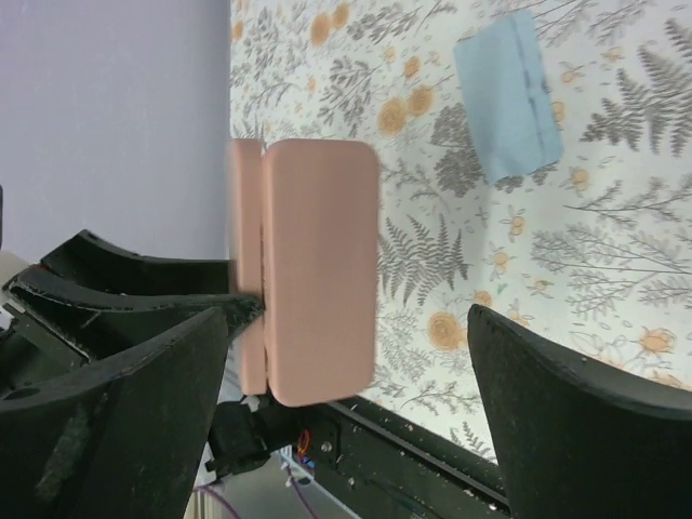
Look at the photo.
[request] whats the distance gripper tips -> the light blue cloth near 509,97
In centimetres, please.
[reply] 30.8 cm.
